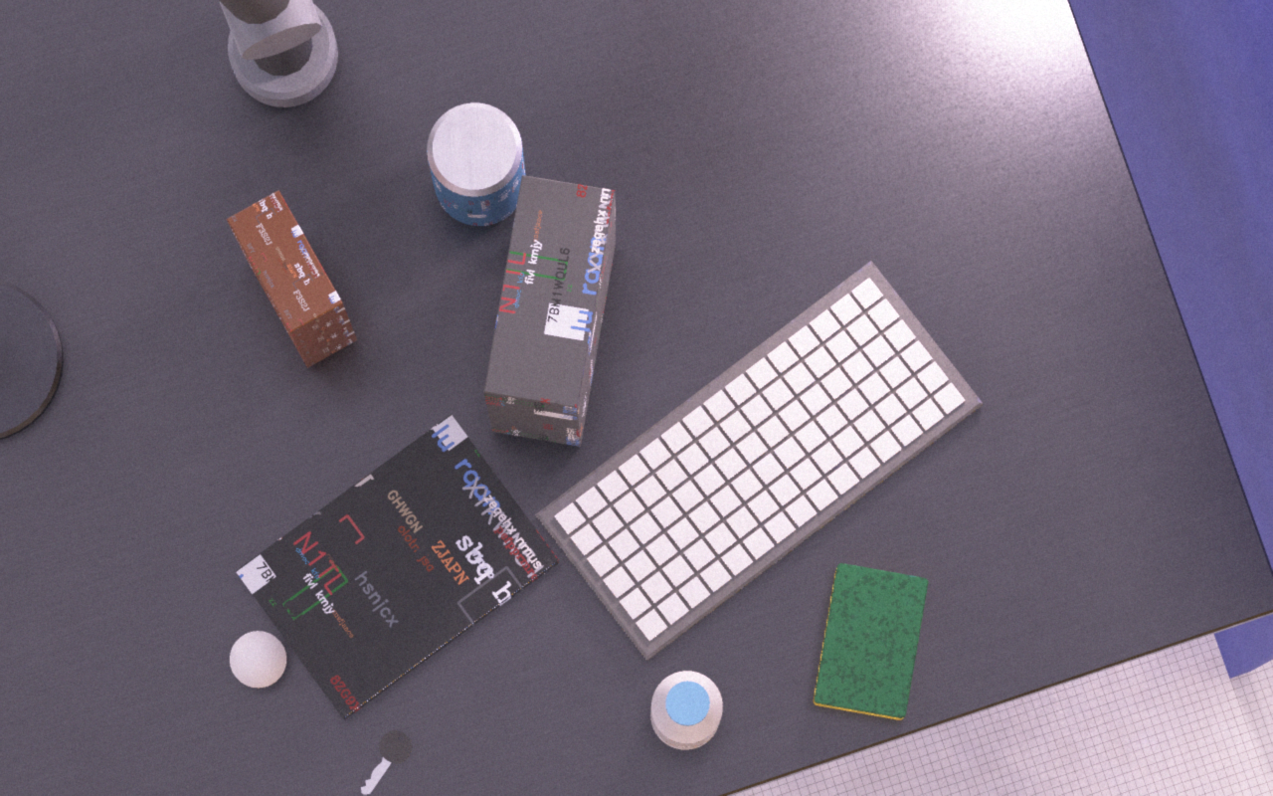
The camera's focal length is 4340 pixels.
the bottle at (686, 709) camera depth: 294 centimeters
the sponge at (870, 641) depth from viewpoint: 305 centimeters
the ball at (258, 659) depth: 303 centimeters
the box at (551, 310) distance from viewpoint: 290 centimeters
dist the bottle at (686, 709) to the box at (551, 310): 29 centimeters
